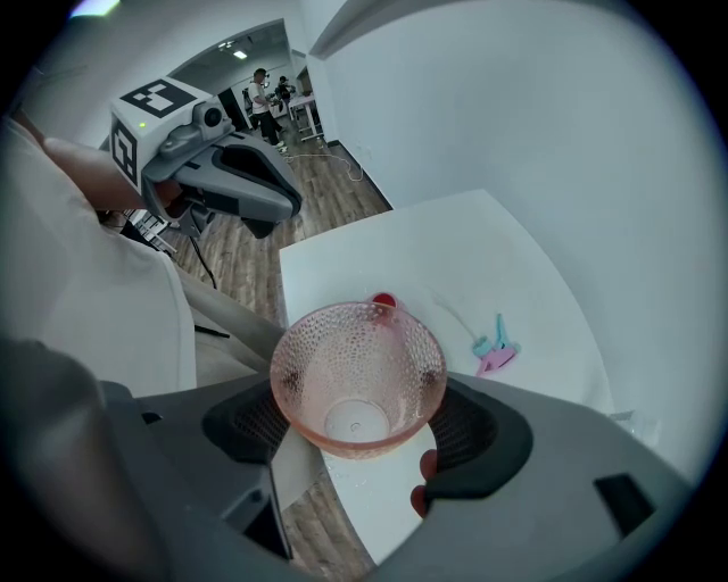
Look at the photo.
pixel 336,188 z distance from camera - 1.816 m
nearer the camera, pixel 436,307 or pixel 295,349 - pixel 295,349
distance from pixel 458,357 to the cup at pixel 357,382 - 0.228 m
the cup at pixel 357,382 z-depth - 0.095 m
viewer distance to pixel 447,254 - 0.333 m
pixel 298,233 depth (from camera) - 1.556 m
